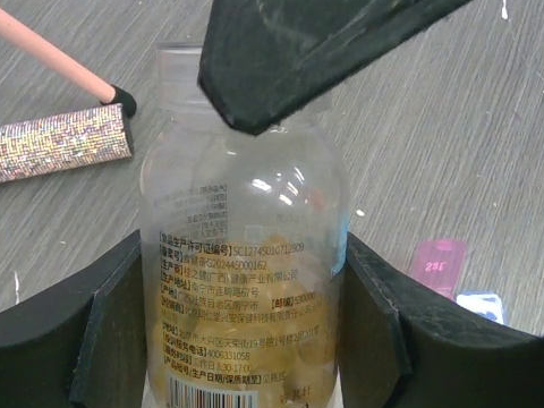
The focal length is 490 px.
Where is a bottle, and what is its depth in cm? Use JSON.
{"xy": [245, 214], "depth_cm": 9.6}
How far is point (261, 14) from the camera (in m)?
0.064
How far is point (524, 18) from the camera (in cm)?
41.7
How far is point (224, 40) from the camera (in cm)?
6.6
